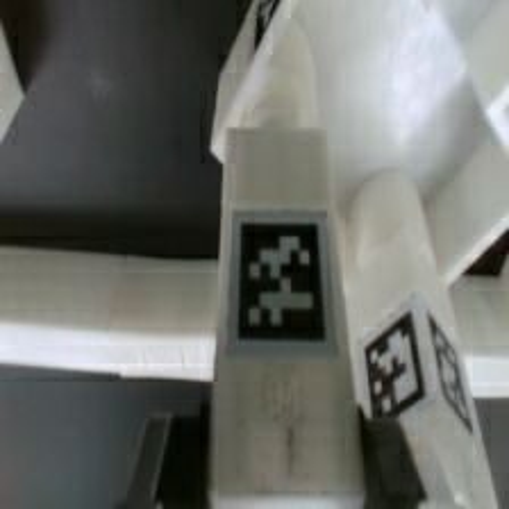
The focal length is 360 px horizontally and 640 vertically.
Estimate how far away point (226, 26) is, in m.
0.145
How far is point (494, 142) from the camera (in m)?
0.155
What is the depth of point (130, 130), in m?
0.167
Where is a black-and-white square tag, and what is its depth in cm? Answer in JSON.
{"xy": [394, 360], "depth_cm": 12.8}
